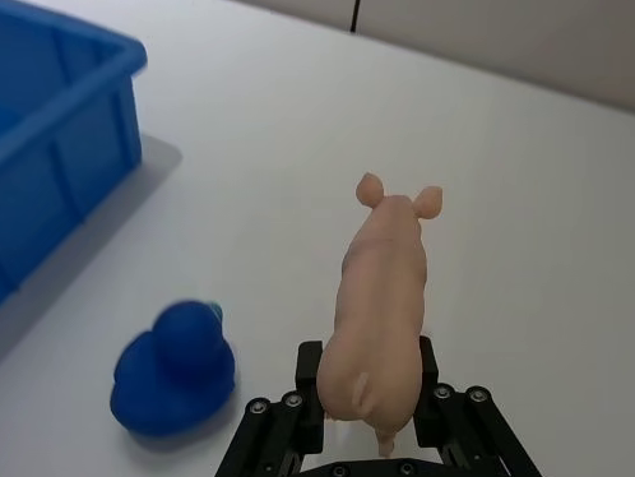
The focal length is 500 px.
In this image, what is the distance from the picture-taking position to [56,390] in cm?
21.0

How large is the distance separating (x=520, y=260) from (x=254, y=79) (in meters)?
0.237

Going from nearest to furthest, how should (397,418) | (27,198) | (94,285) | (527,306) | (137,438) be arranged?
1. (397,418)
2. (137,438)
3. (27,198)
4. (94,285)
5. (527,306)

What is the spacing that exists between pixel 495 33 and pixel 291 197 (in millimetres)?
263

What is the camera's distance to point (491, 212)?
1.048ft

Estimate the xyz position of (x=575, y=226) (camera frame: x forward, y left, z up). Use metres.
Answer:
(0.320, -0.170, 0.008)

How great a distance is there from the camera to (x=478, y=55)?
447mm

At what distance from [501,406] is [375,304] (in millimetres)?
116

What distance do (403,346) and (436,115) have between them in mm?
281

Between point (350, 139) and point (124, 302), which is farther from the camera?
point (350, 139)

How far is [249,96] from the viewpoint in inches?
14.61

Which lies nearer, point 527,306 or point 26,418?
point 26,418

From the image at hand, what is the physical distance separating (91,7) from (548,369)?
0.439 metres

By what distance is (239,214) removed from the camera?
0.290 m

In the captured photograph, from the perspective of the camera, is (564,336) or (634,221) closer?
(564,336)

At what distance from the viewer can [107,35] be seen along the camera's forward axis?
26.4 centimetres

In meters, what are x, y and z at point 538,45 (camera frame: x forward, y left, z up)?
(0.424, -0.194, 0.170)

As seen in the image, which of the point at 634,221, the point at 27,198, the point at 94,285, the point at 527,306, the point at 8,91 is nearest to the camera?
the point at 27,198

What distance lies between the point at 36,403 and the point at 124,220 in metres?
0.103

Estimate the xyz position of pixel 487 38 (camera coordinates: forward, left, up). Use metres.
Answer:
(0.433, -0.152, 0.178)

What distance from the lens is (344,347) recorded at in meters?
0.146

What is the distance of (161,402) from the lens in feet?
0.615

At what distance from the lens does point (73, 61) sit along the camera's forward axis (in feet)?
0.908
